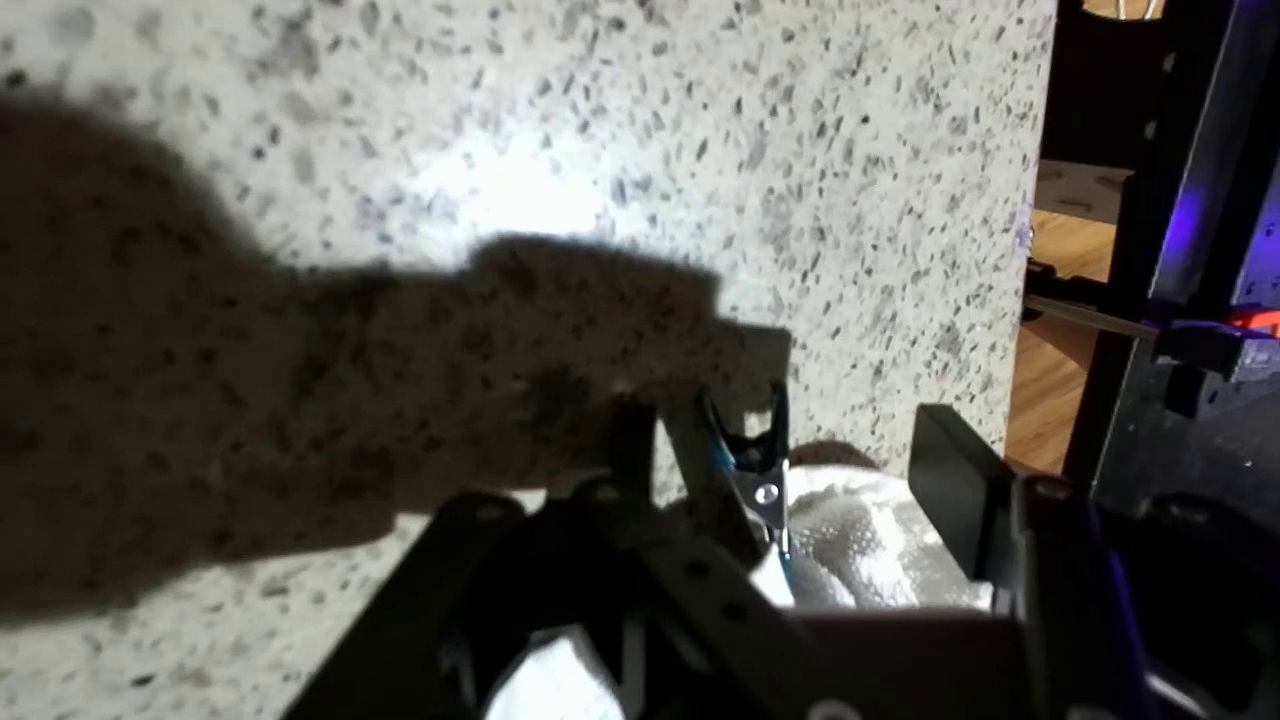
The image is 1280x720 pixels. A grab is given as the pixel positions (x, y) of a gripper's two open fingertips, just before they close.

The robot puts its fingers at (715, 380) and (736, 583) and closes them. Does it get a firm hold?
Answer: No

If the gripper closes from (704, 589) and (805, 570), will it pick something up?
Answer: No

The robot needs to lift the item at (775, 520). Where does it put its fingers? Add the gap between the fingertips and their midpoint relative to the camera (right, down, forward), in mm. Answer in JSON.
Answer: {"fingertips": [[634, 468], [813, 466]], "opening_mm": 58, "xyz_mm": [21, 26, 179]}

